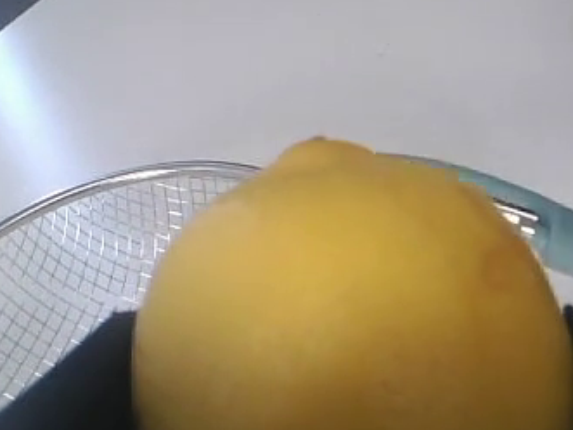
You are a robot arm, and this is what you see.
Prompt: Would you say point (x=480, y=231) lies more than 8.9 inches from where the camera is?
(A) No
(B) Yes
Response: A

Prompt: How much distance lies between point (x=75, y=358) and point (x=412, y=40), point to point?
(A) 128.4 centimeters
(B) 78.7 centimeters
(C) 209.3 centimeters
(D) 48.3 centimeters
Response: D

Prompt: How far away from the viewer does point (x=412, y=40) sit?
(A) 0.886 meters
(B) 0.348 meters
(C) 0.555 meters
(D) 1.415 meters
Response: C

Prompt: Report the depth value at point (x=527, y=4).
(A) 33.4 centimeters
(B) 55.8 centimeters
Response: B

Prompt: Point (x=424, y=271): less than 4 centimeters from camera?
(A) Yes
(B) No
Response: B

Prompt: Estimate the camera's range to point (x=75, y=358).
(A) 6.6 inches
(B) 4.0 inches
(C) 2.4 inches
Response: B

